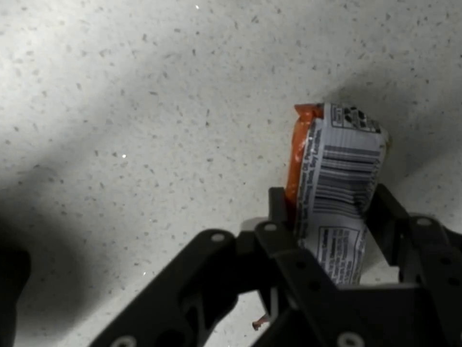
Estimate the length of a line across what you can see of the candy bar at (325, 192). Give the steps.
Actual size ~ 3.8 cm
Endpoints: (285, 187), (372, 198)
Size in pixels = sqrt((372 - 285)**2 + (198 - 187)**2) = 88 px
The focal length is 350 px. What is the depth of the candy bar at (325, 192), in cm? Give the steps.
Depth = focal length * actual size / size in pixels = 350 * 3.8 / 88 = 15.1 cm
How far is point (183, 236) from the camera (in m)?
0.209
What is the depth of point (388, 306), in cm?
8.8
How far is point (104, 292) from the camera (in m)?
0.216
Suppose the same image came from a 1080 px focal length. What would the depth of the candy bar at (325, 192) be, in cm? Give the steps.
Depth = focal length * actual size / size in pixels = 1080 * 3.8 / 88 = 46.6 cm
